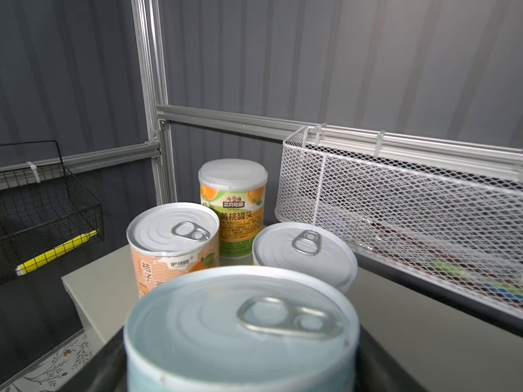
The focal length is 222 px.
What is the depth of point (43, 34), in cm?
39.8
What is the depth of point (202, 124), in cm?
50.7
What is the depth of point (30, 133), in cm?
41.5
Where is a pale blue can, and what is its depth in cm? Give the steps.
Position in the image: (241, 329)
Opposite edges: (124, 330), (359, 330)
Apparent size = 359 - 124 = 235 px
Physical size ≈ 7.5 cm
Distance from the camera = focal length × physical size / apparent size = 222 × 7.5 / 235 = 7.1 cm
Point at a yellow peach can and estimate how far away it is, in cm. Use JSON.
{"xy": [237, 212], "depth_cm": 22.5}
